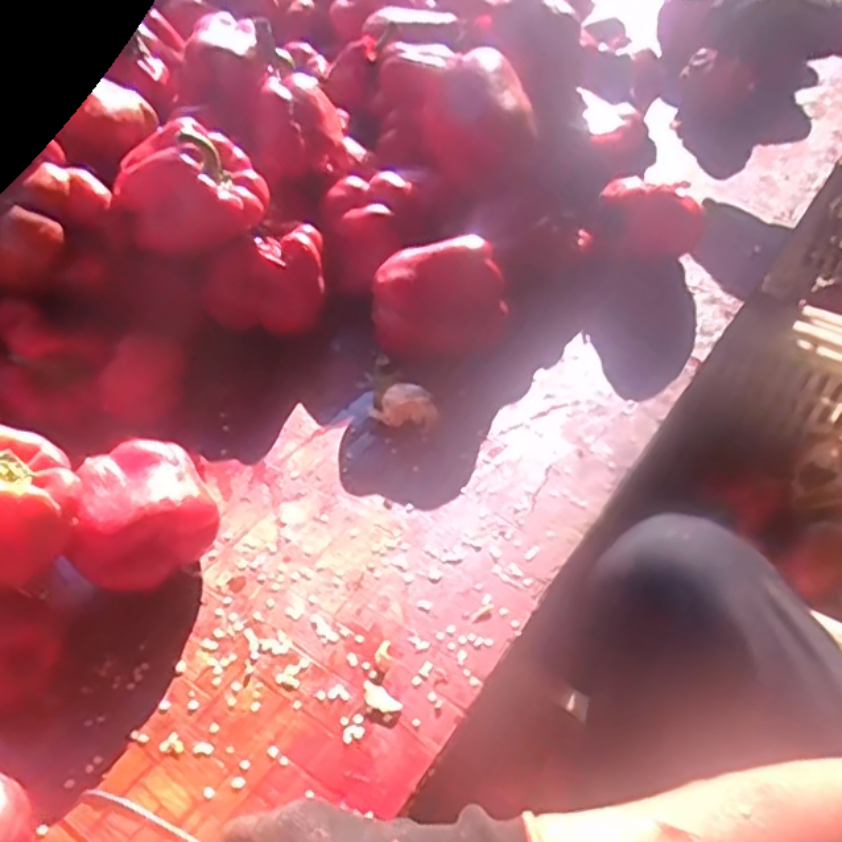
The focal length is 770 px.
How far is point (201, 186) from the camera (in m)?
0.561
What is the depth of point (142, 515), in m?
0.448
